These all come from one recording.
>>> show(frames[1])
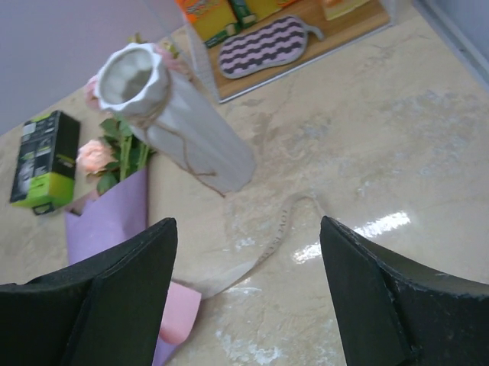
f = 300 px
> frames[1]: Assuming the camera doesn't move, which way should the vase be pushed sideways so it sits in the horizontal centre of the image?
right
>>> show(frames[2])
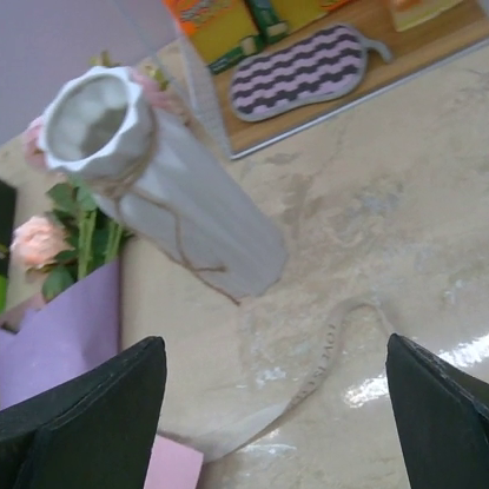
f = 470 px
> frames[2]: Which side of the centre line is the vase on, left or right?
left
